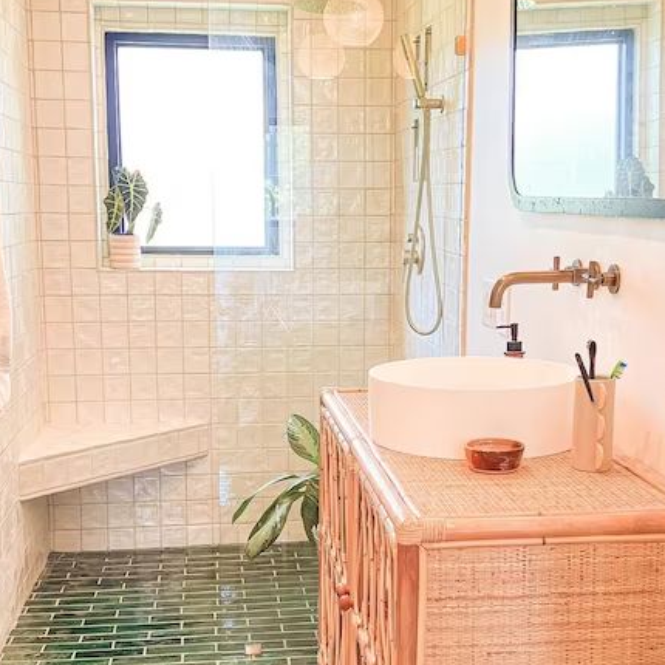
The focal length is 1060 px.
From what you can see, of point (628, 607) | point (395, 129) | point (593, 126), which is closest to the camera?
point (628, 607)

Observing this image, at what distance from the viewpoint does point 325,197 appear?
12.6ft

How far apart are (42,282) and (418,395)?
8.86 feet

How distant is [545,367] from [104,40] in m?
2.80

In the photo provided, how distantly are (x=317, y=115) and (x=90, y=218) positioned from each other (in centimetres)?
106

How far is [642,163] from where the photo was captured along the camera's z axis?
6.08 feet

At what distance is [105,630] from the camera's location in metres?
3.52

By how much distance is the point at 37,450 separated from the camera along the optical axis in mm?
3864

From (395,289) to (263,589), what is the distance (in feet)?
3.94

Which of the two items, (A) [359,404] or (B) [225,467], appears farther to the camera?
(B) [225,467]

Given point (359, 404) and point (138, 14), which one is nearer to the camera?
point (359, 404)

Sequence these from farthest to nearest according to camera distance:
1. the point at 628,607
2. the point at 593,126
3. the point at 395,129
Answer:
the point at 395,129 → the point at 593,126 → the point at 628,607

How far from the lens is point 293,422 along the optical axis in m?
3.55

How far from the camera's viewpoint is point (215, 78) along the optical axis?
3953 mm

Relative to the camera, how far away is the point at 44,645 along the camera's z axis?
3.39 meters

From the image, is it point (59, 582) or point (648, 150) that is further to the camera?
point (59, 582)

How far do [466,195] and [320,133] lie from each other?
0.83 meters

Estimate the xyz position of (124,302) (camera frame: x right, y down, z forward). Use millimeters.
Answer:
(-831, -119, 4268)

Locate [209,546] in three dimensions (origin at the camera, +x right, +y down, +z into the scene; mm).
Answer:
(-506, 882, 4343)

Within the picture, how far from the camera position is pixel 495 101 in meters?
2.86

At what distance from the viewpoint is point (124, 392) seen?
4302mm

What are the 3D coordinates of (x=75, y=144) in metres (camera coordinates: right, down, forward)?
(-1.00, -0.73, 4.20)

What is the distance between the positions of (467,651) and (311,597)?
90.6 inches
